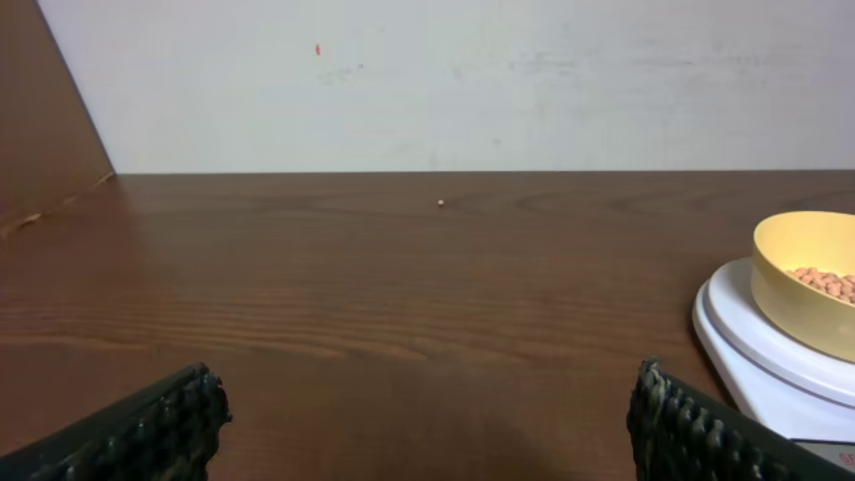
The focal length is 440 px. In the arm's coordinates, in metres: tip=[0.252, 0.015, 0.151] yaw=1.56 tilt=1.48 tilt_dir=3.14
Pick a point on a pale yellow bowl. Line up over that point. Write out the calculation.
Pale yellow bowl: pixel (803, 239)
Going straight down, the gripper lands: below the picture
Gap right in the picture ≈ 0.264 m
Gap up in the picture ≈ 0.204 m
Picture right, in the arm's axes = (cos(yaw), sin(yaw)) = (cos(1.56), sin(1.56)) = (0.011, 1.000)
Picture up, in the arm's axes = (-sin(yaw), cos(yaw)) = (-1.000, 0.011)
Move = gap right × picture right + gap up × picture up = 0.264 × (0.011, 1.000) + 0.204 × (-1.000, 0.011) = (-0.201, 0.266) m
New position = tip + move = (0.252, 0.015) + (-0.201, 0.266) = (0.051, 0.281) m
Length of the move = √((-0.201)² + 0.266²) = 0.333 m
Lined up to begin with (within 0.02 m)? 0.333 ≥ 0.02, so no
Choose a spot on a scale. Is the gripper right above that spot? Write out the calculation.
Scale: pixel (791, 382)
Going straight down, the gripper lands: below the picture
Gap right in the picture ≈ 0.209 m
Gap up in the picture ≈ 0.113 m
Picture right, in the arm's axes = (cos(yaw), sin(yaw)) = (cos(1.56), sin(1.56)) = (0.011, 1.000)
Picture up, in the arm's axes = (-sin(yaw), cos(yaw)) = (-1.000, 0.011)
Move = gap right × picture right + gap up × picture up = 0.209 × (0.011, 1.000) + 0.113 × (-1.000, 0.011) = (-0.111, 0.210) m
New position = tip + move = (0.252, 0.015) + (-0.111, 0.210) = (0.141, 0.225) m
Length of the move = √((-0.111)² + 0.210²) = 0.238 m
Lined up (within 0.02 m)? 0.238 ≥ 0.02, so no
